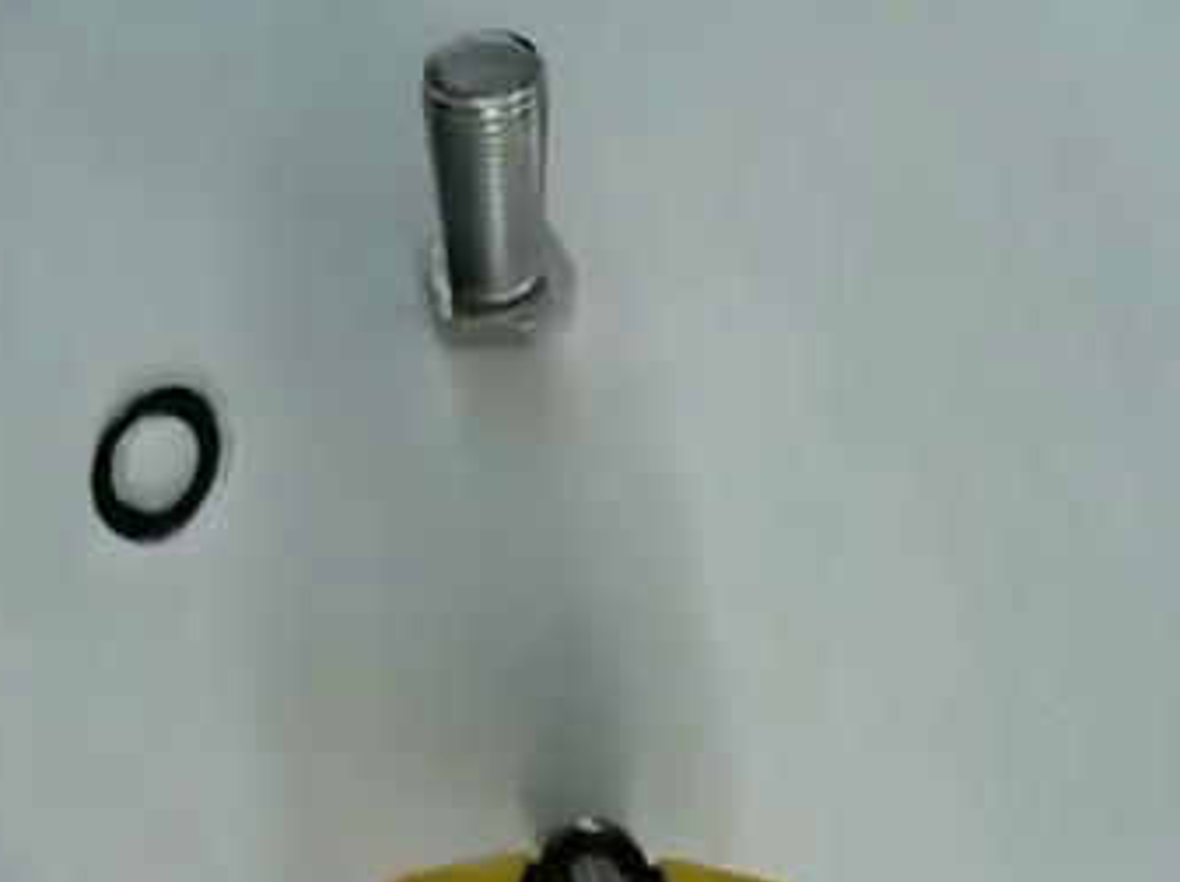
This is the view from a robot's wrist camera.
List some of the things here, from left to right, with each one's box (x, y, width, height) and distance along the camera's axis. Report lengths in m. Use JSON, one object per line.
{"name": "black rubber ring", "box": [91, 385, 133, 157], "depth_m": 0.148}
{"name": "silver metal bolt", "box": [424, 32, 143, 311], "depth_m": 0.132}

